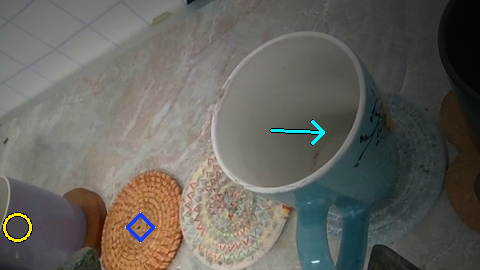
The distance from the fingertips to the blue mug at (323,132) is 184 mm.
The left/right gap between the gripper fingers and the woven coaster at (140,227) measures 83 mm left.
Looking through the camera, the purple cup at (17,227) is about 342 mm away.
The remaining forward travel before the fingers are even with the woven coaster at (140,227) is 217 mm.
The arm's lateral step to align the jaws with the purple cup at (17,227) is 183 mm left.
